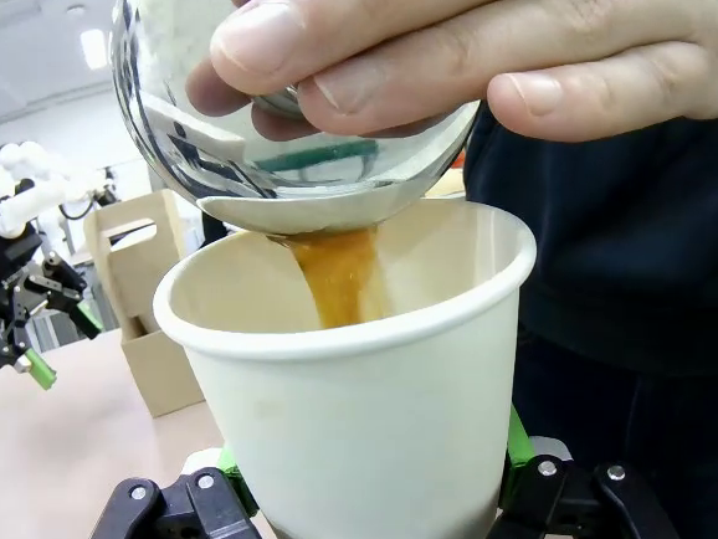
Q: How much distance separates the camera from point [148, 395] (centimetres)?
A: Point [148, 395] is at a depth of 43.5 cm.
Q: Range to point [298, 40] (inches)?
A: The camera sees point [298, 40] at a depth of 3.1 in.
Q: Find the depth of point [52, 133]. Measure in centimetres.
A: Point [52, 133] sits 496.7 cm from the camera.
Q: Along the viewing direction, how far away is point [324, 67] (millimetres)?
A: The z-distance from the camera to point [324, 67] is 87 mm.
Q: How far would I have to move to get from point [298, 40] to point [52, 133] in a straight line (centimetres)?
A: Between point [298, 40] and point [52, 133], the distance is 666.5 cm.
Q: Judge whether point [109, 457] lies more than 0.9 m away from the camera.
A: No.
